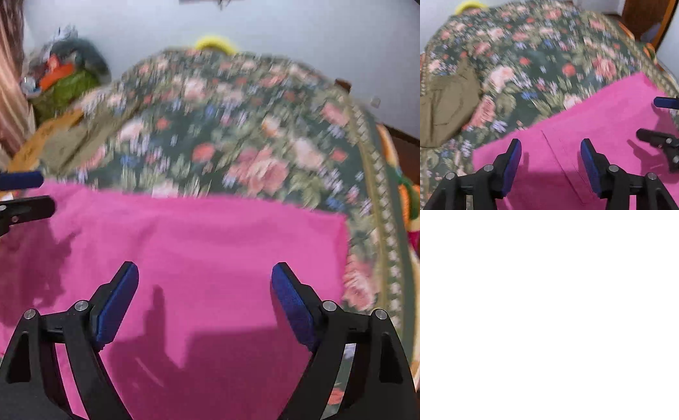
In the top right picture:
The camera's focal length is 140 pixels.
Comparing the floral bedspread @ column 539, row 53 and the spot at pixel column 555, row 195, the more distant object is the floral bedspread @ column 539, row 53.
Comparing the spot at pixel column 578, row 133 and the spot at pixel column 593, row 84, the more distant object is the spot at pixel column 593, row 84.
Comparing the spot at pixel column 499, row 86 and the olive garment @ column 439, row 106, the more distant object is the olive garment @ column 439, row 106.
